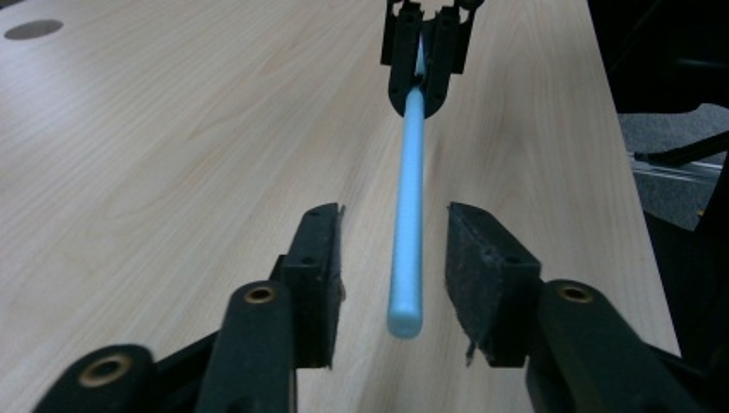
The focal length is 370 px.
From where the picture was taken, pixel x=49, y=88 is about 28 cm away.
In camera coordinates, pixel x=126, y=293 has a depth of 16 cm.
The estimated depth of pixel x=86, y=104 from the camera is 27 cm.
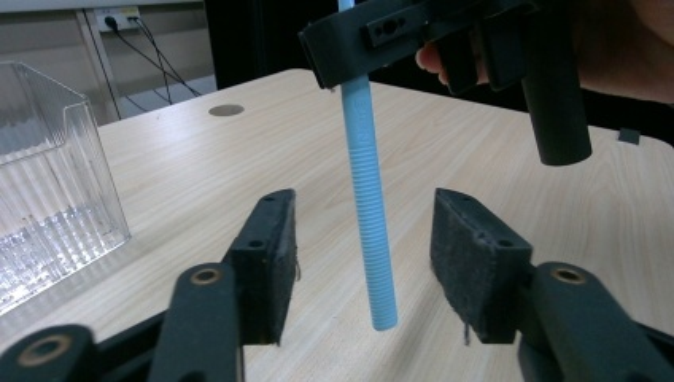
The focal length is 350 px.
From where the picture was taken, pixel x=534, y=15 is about 16 cm away.
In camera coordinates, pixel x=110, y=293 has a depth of 21 cm.
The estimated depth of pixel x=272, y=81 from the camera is 61 cm.
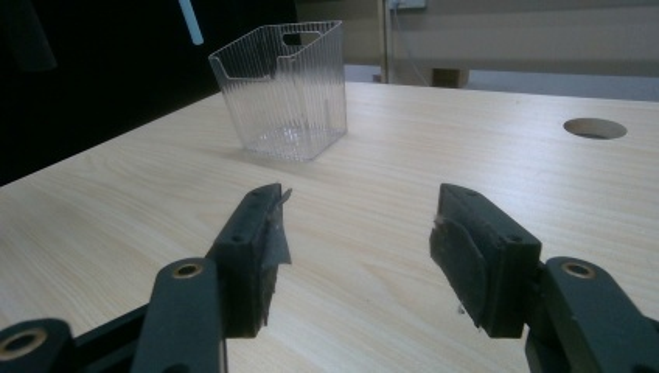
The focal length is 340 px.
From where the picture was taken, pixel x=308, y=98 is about 31 cm away.
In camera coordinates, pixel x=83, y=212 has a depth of 32 cm.
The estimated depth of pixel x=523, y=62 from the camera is 143 cm.
